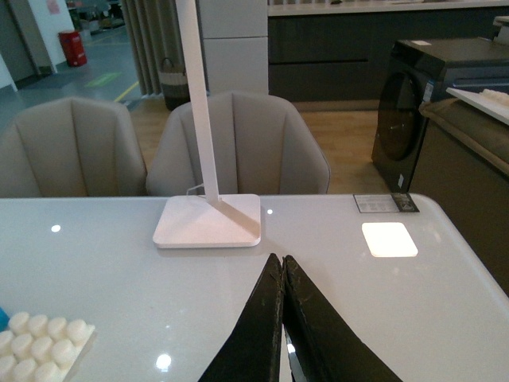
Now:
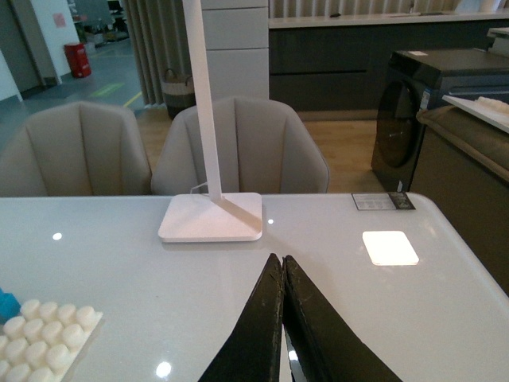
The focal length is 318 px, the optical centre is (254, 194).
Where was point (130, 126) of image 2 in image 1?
[123, 124]
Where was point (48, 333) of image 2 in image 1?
[37, 350]
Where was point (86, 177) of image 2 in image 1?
[80, 176]
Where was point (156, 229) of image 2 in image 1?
[151, 234]
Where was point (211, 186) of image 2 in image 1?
[207, 188]
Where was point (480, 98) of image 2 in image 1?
[485, 90]
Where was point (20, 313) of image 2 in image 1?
[8, 328]
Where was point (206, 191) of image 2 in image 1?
[202, 192]
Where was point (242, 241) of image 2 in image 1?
[240, 246]
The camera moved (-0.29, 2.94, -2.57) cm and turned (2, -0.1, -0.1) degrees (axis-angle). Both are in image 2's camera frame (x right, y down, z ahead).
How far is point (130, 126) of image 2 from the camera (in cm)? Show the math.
In image 1: (123, 124)
Lens distortion: small
Corrected for the turn = (123, 124) rotated by (-2, 0.1, 0.1) degrees = (125, 135)
Shift in y = 135 - 126 = 9 px, too small to triangulate
Depth ~ 92.1 cm
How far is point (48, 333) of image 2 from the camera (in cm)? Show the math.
In image 1: (37, 350)
Lens distortion: small
Corrected for the turn = (37, 350) rotated by (-2, 0.1, 0.1) degrees = (34, 363)
Shift in y = 363 - 333 = 30 px
Pixels from centre = 363 - 194 = 169 px
Depth = (focal length * move down - pixels from centre * move ahead) / shift = (318 * 2.94 - 169 * (-2.57)) / 30 = (934.92 - (-434.33)) / 30 = 1369.25 / 30 = 45.6 cm
